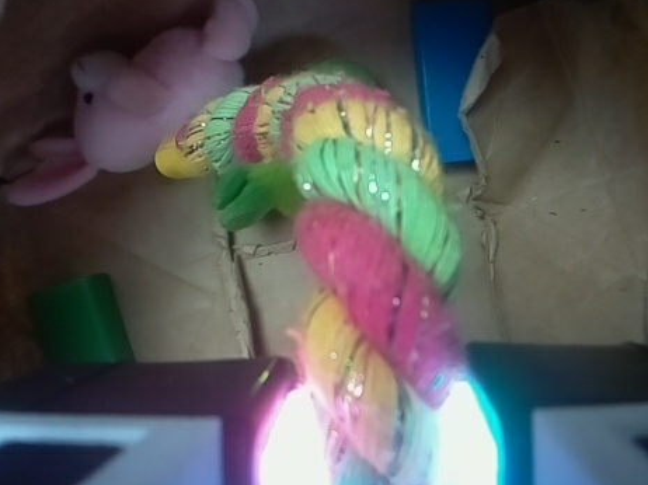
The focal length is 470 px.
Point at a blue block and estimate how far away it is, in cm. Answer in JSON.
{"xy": [450, 30], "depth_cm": 17.1}
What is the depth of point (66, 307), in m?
0.19
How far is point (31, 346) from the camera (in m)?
0.19
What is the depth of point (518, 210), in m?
0.18
